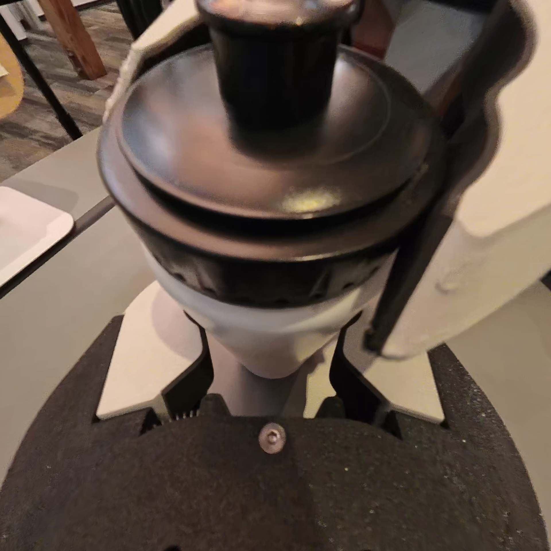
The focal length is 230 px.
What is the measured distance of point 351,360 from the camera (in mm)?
71

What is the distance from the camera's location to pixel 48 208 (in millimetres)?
306

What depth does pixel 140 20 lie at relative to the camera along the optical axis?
1.171 meters

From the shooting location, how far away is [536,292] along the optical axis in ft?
0.864

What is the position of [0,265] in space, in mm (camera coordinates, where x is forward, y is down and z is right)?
(256, -11, -305)

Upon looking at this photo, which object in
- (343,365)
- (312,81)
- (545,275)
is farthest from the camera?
(545,275)

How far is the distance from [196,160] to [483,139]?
0.149ft

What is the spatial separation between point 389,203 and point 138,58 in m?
0.065

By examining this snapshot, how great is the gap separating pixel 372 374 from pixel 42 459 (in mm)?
80

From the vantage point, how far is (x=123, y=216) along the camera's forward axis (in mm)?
306

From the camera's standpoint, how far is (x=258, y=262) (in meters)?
0.033

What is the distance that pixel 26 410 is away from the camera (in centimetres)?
19.0

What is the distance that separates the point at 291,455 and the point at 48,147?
7.825 ft

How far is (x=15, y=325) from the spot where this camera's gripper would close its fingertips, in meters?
0.272

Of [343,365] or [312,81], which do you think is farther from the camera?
[343,365]

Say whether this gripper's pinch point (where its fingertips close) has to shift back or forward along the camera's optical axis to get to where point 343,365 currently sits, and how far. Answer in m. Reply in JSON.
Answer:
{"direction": "back", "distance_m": 0.074}

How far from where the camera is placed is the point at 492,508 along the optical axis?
4.4cm

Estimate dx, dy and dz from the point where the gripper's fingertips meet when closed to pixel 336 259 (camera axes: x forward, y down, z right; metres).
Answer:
(-0.111, 0.005, 0.010)

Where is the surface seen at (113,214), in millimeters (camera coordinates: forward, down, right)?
(308, -81, -216)

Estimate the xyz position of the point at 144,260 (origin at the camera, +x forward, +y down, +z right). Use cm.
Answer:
(27.2, -1.8, -15.4)

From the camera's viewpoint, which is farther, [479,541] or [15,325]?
[15,325]

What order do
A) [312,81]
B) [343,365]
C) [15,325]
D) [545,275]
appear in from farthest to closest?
1. [545,275]
2. [15,325]
3. [343,365]
4. [312,81]

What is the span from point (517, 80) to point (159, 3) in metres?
1.921

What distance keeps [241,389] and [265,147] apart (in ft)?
0.682

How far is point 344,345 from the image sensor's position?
0.076 metres

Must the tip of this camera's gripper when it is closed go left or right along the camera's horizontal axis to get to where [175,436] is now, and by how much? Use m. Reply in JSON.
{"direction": "left", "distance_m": 0.020}

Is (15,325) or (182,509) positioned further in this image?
(15,325)
